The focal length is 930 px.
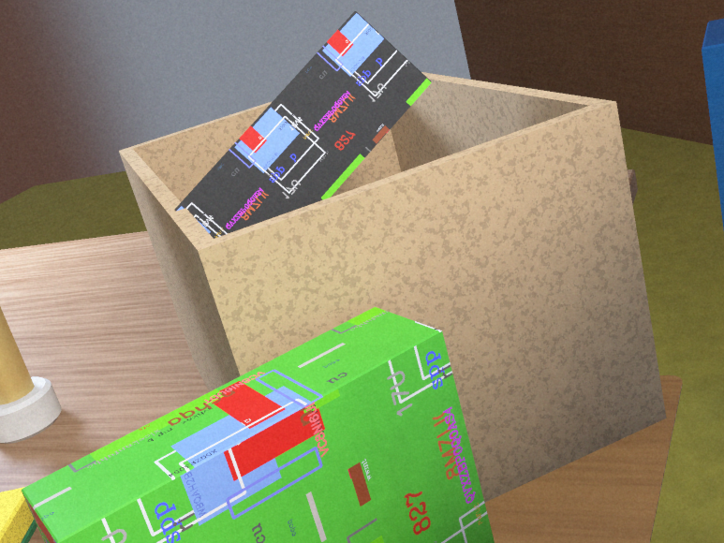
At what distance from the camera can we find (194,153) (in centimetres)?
84.2

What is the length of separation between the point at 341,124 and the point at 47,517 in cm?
30.2

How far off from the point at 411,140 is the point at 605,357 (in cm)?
33.5

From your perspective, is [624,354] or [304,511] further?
[624,354]

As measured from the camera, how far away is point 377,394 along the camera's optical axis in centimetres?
45.9

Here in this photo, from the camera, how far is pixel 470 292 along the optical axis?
0.550 metres

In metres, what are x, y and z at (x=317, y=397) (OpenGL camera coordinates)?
(-0.021, -0.059, -0.441)

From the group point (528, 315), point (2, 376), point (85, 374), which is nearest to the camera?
point (528, 315)

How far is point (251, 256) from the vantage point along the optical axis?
0.497 meters

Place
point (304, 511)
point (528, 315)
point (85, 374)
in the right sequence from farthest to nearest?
point (85, 374) → point (528, 315) → point (304, 511)

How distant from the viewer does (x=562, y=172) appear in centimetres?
55.0

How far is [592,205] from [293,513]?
0.260 metres

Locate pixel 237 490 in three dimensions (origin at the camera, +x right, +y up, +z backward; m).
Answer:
(-0.057, -0.099, -0.424)

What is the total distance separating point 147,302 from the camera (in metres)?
1.118

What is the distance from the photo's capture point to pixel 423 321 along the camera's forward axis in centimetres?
54.4

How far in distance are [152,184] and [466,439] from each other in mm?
304

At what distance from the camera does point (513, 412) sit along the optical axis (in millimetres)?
583

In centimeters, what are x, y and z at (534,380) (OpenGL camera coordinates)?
(10.7, -6.8, -58.2)

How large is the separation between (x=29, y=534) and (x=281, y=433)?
0.353 metres

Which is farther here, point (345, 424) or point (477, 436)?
point (477, 436)

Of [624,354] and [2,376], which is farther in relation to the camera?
[2,376]

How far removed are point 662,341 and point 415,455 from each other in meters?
2.038

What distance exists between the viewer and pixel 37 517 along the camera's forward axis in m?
0.412
